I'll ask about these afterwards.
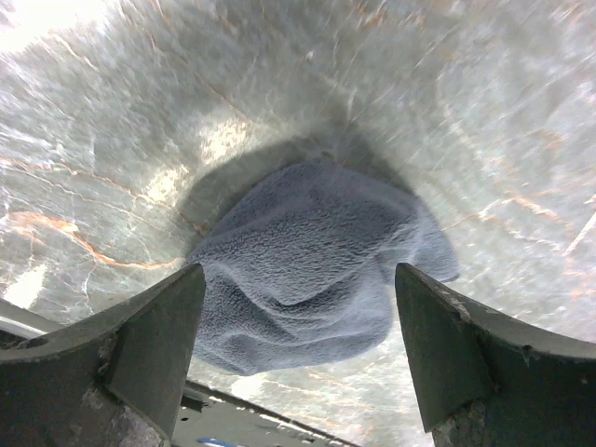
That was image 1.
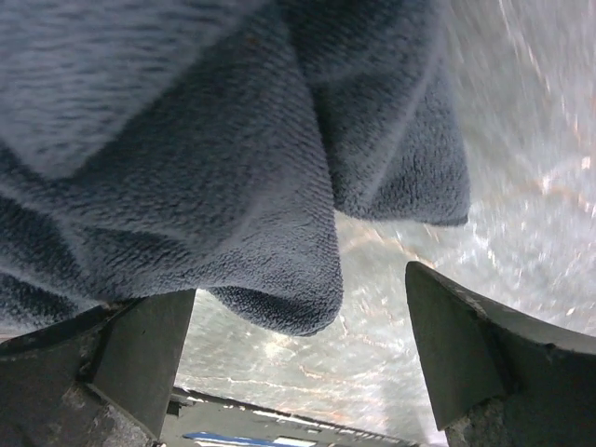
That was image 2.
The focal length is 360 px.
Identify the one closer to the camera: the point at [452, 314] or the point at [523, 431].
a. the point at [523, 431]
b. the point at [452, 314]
a. the point at [523, 431]
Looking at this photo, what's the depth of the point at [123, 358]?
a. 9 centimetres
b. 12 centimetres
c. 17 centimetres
a. 9 centimetres
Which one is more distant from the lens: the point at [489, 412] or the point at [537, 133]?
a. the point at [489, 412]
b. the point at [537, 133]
b. the point at [537, 133]
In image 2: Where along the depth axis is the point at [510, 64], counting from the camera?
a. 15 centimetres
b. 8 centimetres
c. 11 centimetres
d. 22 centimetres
c. 11 centimetres
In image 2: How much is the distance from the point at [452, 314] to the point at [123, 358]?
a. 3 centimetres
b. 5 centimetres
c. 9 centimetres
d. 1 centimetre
c. 9 centimetres
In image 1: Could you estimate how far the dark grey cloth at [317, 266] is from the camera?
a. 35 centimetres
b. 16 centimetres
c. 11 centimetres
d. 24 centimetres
b. 16 centimetres
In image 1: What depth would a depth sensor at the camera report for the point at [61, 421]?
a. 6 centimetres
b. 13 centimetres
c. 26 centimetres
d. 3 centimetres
a. 6 centimetres
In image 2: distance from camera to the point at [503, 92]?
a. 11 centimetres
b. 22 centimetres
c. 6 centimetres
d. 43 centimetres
a. 11 centimetres
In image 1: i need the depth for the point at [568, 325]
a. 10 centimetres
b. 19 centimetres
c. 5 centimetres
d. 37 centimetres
d. 37 centimetres
